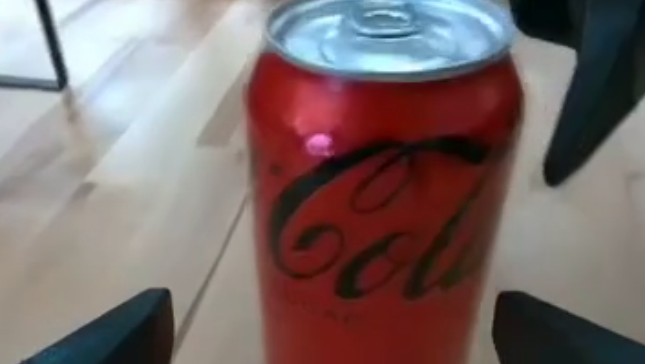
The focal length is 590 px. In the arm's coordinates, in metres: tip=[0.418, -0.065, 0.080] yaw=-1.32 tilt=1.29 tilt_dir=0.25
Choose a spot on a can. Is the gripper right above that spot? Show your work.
Can: pixel (382, 86)
Going straight down, the gripper lands: below the image
Error right in the image ≈ 0.010 m
Error up in the image ≈ 0.031 m
Image right, in the arm's axes = (cos(yaw), sin(yaw)) = (cos(-1.32), sin(-1.32)) = (0.248, -0.969)
Image up, in the arm's axes = (-sin(yaw), cos(yaw)) = (0.969, 0.248)
Move = error right · image right + error up · image up = 0.010 · (0.248, -0.969) + 0.031 · (0.969, 0.248) = (0.033, -0.002) m
Goal = tip + move = (0.418, -0.065) + (0.033, -0.002) = (0.451, -0.067) m
Length of the move = √(0.033² + (-0.002)²) = 0.033 m
Lined up (within 0.02 m)? 0.033 ≥ 0.02, so no
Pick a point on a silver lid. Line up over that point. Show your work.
Silver lid: pixel (375, 32)
Going straight down, the gripper lands: below the image
Error right in the image ≈ 0.010 m
Error up in the image ≈ 0.049 m
Image right, in the arm's axes = (cos(yaw), sin(yaw)) = (cos(-1.32), sin(-1.32)) = (0.248, -0.969)
Image up, in the arm's axes = (-sin(yaw), cos(yaw)) = (0.969, 0.248)
Move = error right · image right + error up · image up = 0.010 · (0.248, -0.969) + 0.049 · (0.969, 0.248) = (0.050, 0.002) m
Goal = tip + move = (0.418, -0.065) + (0.050, 0.002) = (0.468, -0.063) m
Length of the move = √(0.050² + 0.002²) = 0.050 m
Lined up before the move (within 0.02 m)? 0.050 ≥ 0.02, so no
